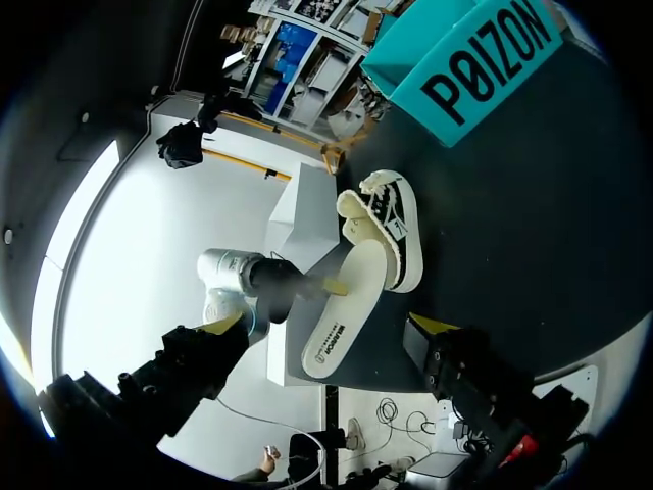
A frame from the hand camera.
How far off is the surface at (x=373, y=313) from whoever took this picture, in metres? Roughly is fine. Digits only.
0.40

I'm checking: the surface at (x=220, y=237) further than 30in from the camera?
yep

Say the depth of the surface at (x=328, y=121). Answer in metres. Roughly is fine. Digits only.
2.38

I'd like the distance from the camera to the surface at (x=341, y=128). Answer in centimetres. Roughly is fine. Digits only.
233

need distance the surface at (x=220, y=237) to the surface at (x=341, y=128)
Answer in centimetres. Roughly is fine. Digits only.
183

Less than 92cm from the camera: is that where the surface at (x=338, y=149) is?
nope

